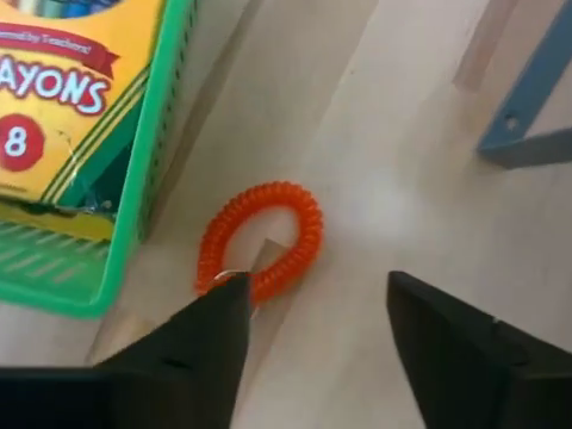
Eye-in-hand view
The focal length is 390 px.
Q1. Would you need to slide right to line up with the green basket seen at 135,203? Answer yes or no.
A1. no

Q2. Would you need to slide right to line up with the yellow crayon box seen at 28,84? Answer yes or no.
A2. no

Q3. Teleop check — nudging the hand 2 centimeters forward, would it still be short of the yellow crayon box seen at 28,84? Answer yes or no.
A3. yes

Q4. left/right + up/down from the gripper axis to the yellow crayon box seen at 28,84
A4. left by 9.4 centimeters / up by 5.4 centimeters

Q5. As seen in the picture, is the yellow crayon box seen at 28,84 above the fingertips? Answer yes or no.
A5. yes

